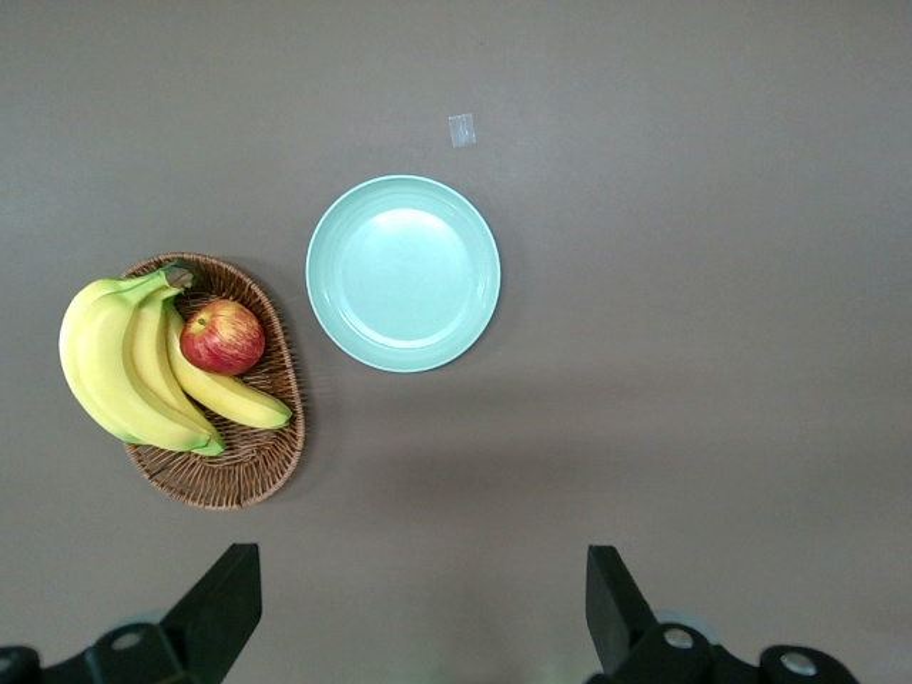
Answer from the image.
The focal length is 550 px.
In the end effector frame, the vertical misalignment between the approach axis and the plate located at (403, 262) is 114 millimetres up.
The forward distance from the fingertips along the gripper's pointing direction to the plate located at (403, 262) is 423 millimetres.
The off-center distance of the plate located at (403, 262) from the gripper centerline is 49 millimetres to the left.
